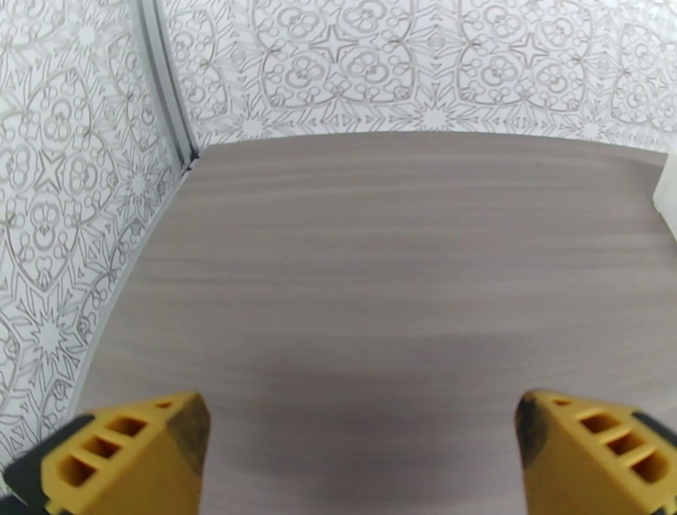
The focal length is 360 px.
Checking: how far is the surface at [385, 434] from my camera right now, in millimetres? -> 178
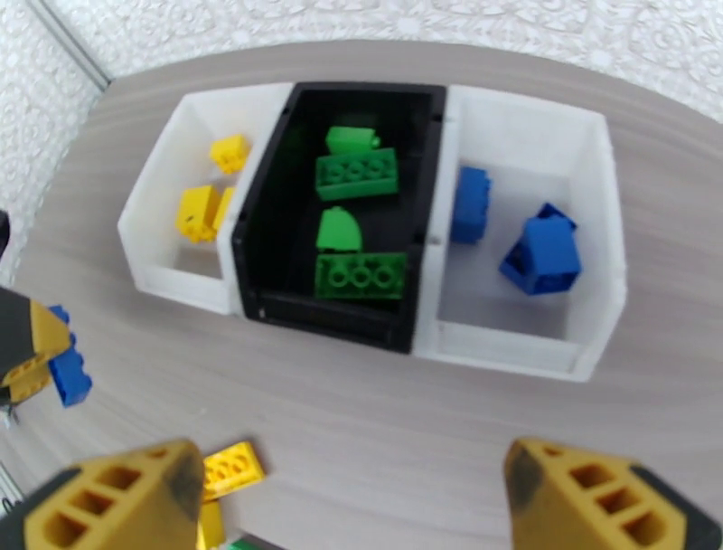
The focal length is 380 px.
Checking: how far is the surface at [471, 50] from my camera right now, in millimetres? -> 356
